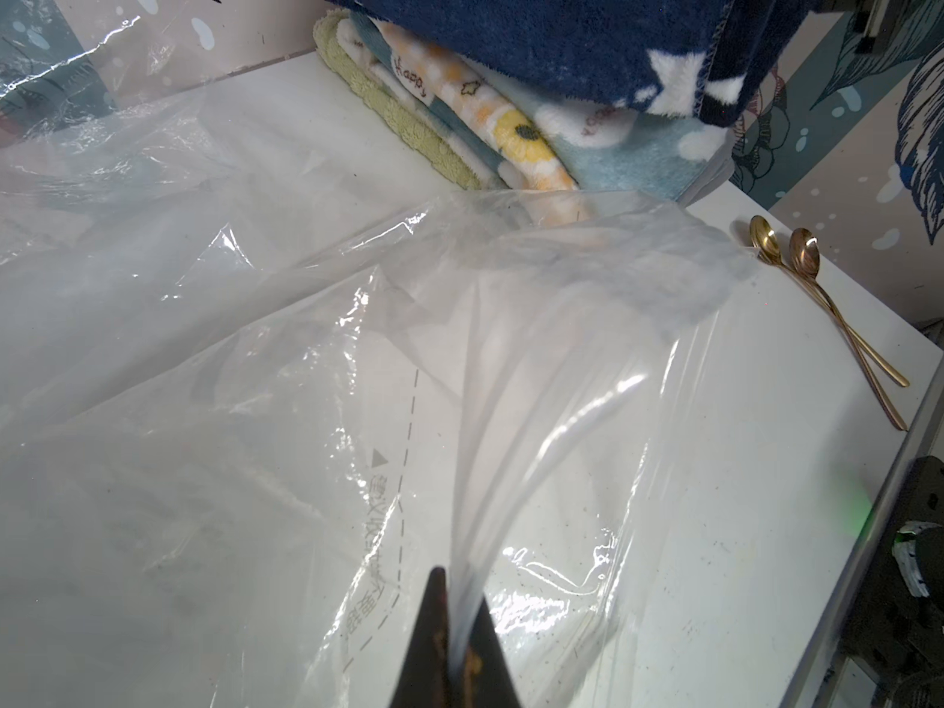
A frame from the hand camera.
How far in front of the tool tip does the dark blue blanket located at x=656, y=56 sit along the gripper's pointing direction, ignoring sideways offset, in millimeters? 213
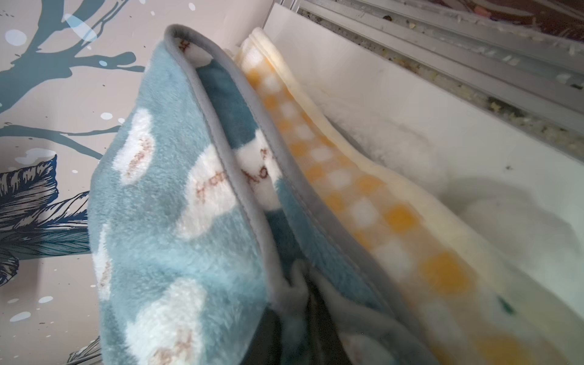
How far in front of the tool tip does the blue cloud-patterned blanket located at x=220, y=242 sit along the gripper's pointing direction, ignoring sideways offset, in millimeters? 19
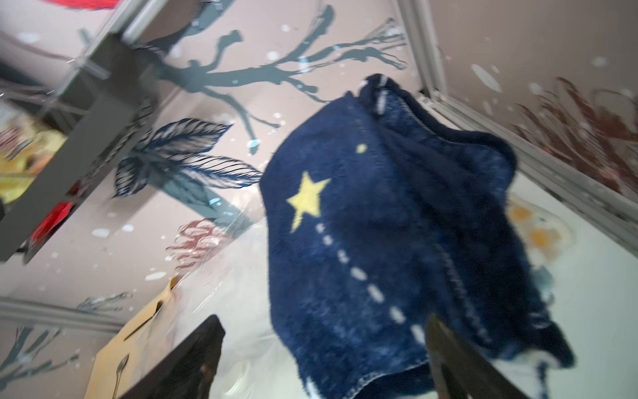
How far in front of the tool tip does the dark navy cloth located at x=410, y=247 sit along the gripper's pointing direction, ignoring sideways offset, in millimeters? 74
